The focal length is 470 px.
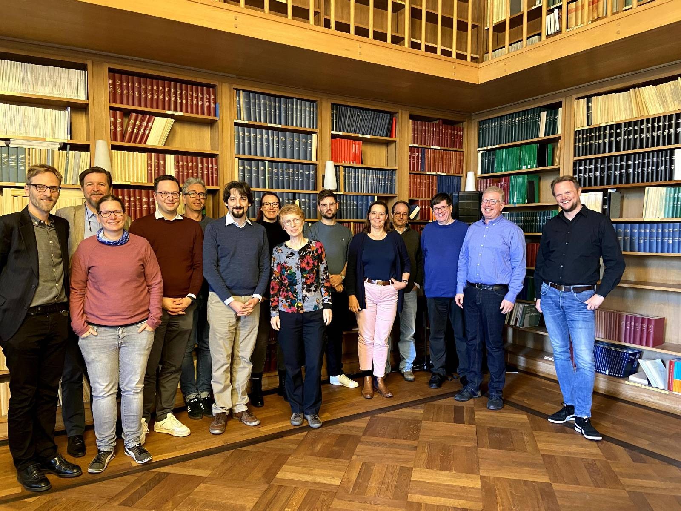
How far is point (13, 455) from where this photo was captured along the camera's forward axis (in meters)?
2.38

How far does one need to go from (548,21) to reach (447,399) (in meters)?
3.53

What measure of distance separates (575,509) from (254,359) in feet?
7.10

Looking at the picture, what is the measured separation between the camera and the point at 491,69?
156 inches

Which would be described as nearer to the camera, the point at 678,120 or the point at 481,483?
the point at 481,483

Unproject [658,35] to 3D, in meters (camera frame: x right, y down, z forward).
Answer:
(2.08, -1.44, 3.08)

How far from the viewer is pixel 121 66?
3508 mm

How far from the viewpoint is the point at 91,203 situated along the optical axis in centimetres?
275

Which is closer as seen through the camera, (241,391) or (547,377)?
(241,391)

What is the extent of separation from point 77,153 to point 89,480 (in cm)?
222

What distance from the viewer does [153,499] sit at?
2291mm

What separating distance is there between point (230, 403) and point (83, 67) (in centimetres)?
270

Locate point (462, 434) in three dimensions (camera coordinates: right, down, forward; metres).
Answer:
(0.78, 1.14, 3.00)

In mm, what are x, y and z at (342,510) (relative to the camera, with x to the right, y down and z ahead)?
(11, 1193, 2207)

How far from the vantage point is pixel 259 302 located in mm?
3100

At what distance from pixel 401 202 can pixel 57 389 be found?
282 centimetres

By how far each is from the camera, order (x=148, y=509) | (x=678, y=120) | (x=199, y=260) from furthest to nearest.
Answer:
(x=678, y=120) → (x=199, y=260) → (x=148, y=509)

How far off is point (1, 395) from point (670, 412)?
4.58 metres

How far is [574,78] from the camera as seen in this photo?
3971mm

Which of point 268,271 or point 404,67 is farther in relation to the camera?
point 404,67

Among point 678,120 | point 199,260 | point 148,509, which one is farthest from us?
point 678,120

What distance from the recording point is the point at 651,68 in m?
3.71

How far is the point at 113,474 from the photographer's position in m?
2.53
